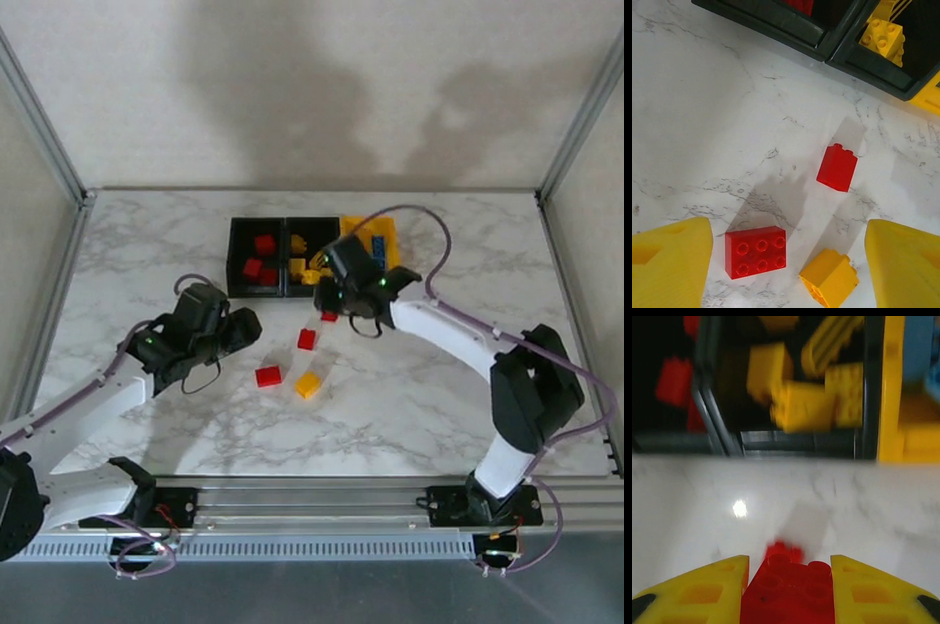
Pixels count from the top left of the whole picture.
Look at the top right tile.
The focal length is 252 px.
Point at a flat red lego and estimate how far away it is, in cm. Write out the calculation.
Location: (756, 251)
Opposite edges: (725, 256), (785, 248)
Size in the image = √((785 − 725)² + (256 − 248)²) = 61 px
Actual size ≈ 5.0 cm
Distance from the camera = focal length × actual size / size in the image = 252 × 5.0 / 61 = 20.7 cm
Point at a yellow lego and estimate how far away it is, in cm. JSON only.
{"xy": [829, 277], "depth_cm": 21.9}
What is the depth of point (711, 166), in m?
0.206
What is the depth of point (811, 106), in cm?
25.6
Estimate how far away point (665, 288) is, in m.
0.063
